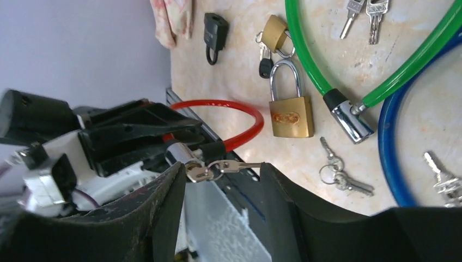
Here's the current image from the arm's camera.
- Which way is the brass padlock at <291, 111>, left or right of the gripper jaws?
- Right
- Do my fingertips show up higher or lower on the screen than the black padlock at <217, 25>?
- Lower
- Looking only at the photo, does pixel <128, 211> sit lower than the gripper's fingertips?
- Yes
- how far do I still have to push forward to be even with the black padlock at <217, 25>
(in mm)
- ~307 mm
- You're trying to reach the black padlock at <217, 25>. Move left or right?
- Left
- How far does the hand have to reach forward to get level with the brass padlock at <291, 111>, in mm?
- ~129 mm
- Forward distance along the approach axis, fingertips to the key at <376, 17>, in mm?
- ~127 mm
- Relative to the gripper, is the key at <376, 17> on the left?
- No
